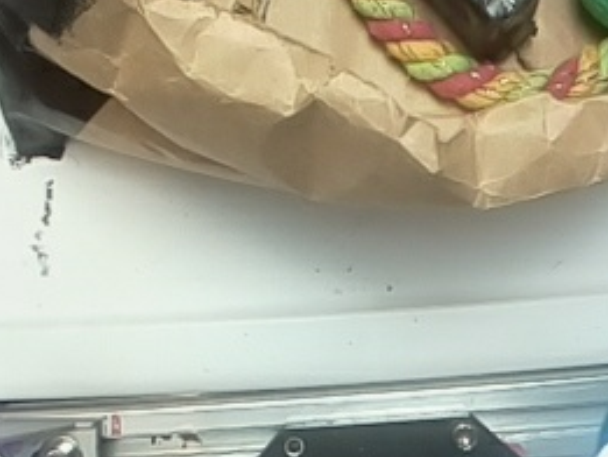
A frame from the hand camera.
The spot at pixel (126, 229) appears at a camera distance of 287 millimetres.
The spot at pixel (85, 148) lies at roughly 287 millimetres from the camera.
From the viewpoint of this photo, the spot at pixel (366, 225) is 287 millimetres away.
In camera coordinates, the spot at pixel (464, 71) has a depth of 280 millimetres.
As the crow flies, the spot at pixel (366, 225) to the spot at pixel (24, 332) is 134 millimetres.
